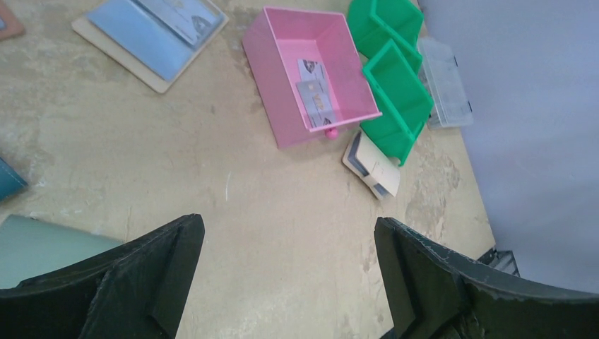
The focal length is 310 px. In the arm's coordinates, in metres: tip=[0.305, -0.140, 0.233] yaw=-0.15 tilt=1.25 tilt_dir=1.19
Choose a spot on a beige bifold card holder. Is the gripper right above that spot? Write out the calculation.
Beige bifold card holder: pixel (366, 162)
Spot straight below the gripper: (177, 250)
Offset right in the image ≈ 0.260 m
Offset up in the image ≈ 0.147 m
Image right, in the arm's axes = (cos(yaw), sin(yaw)) = (cos(-0.15), sin(-0.15)) = (0.989, -0.149)
Image up, in the arm's axes = (-sin(yaw), cos(yaw)) = (0.149, 0.989)
Move = offset right × image right + offset up × image up = 0.260 × (0.989, -0.149) + 0.147 × (0.149, 0.989) = (0.279, 0.107) m
Target = tip + move = (0.305, -0.140) + (0.279, 0.107) = (0.584, -0.033) m
Distance to move = √(0.279² + 0.107²) = 0.299 m
Lined up (within 0.02 m)? 0.299 ≥ 0.02, so no
